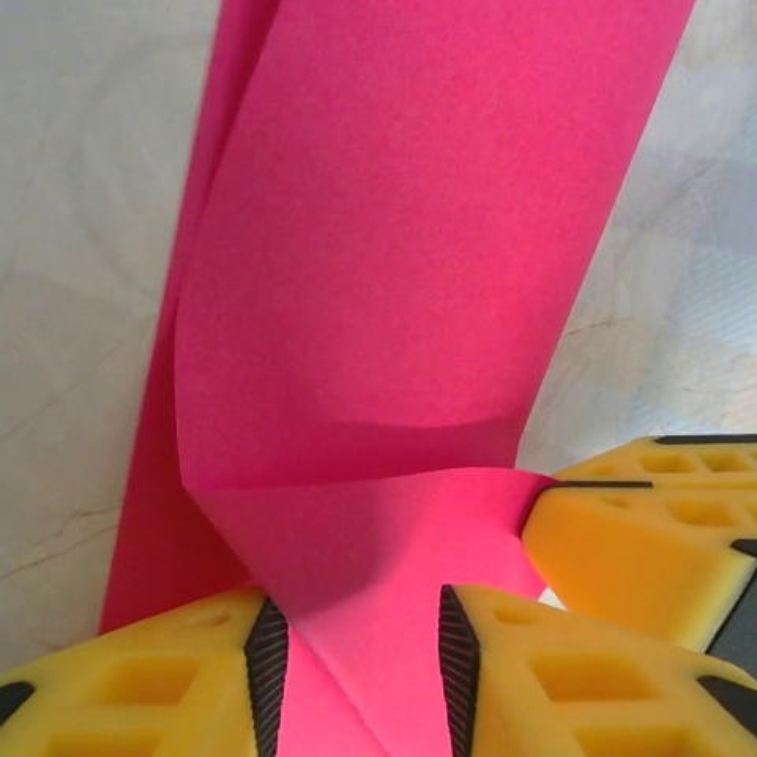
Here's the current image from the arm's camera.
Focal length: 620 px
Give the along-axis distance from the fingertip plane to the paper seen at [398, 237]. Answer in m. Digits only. 0.022
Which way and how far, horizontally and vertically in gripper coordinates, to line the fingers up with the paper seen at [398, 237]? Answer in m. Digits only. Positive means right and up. [0.005, 0.052]
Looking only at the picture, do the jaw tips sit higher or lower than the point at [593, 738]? higher
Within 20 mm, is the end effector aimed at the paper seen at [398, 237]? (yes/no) no
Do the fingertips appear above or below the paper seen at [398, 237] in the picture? below
